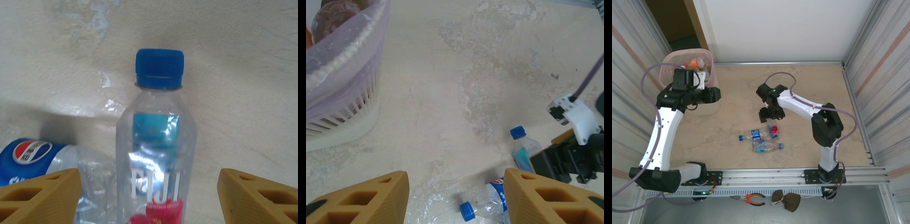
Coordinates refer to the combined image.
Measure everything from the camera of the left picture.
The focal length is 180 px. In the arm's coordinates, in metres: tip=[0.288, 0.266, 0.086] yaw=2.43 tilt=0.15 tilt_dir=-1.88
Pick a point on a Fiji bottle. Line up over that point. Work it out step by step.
Fiji bottle: pixel (155, 154)
Going straight down, the gripper lands at: (151, 154)
Gap right in the picture ~ 0.003 m
Gap up in the picture ~ 0.000 m
Picture right, in the arm's axes = (cos(yaw), sin(yaw)) = (cos(2.43), sin(2.43)) = (-0.757, 0.653)
Picture up, in the arm's axes = (-sin(yaw), cos(yaw)) = (-0.653, -0.757)
Move = gap right * picture right + gap up * picture up = 0.003 * (-0.757, 0.653) + 0.000 * (-0.653, -0.757) = (-0.002, 0.002) m
Goal = tip + move = (0.288, 0.266) + (-0.002, 0.002) = (0.286, 0.268) m
Length of the move = sqrt((-0.002)**2 + 0.002**2) = 0.003 m
Lined up already (within 0.02 m)? 0.003 < 0.02, so yes
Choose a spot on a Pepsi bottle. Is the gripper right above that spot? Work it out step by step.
Pepsi bottle: pixel (42, 158)
Going straight down, the gripper lands at: (151, 154)
Gap right in the picture ~ -0.083 m
Gap up in the picture ~ -0.016 m
Picture right, in the arm's axes = (cos(yaw), sin(yaw)) = (cos(2.43), sin(2.43)) = (-0.757, 0.653)
Picture up, in the arm's axes = (-sin(yaw), cos(yaw)) = (-0.653, -0.757)
Move = gap right * picture right + gap up * picture up = -0.083 * (-0.757, 0.653) + (-0.016) * (-0.653, -0.757) = (0.073, -0.042) m
Goal = tip + move = (0.288, 0.266) + (0.073, -0.042) = (0.361, 0.224) m
Length of the move = sqrt(0.073**2 + (-0.042)**2) = 0.084 m
Lined up (within 0.02 m)? 0.084 >= 0.02, so no
